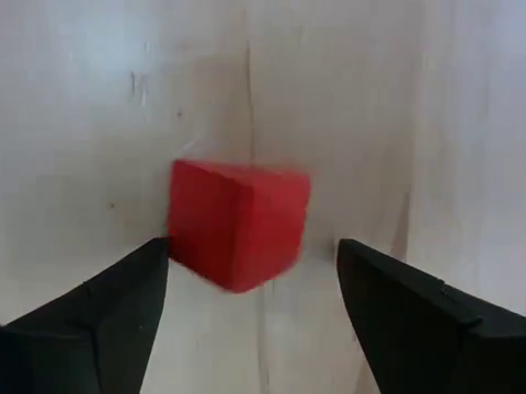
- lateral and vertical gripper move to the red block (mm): left by 8, up by 19
